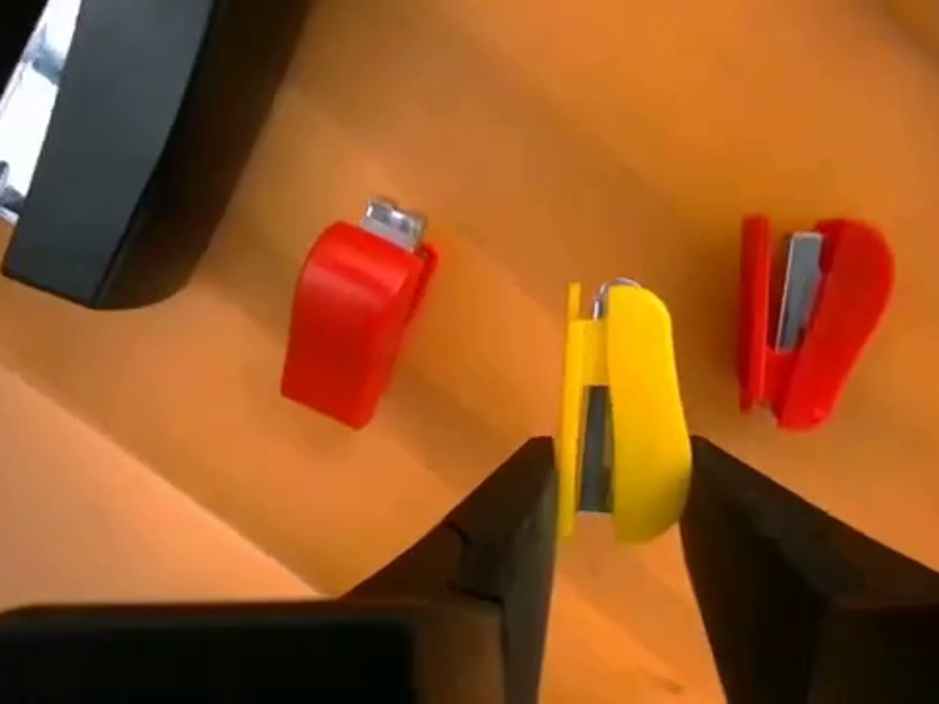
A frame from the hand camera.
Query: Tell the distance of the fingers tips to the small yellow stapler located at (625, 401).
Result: 1.8 cm, roughly.
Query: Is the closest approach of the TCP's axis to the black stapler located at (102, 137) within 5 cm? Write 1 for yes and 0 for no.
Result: 0
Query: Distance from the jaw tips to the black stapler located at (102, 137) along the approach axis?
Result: The black stapler located at (102, 137) is 1.1 cm ahead.
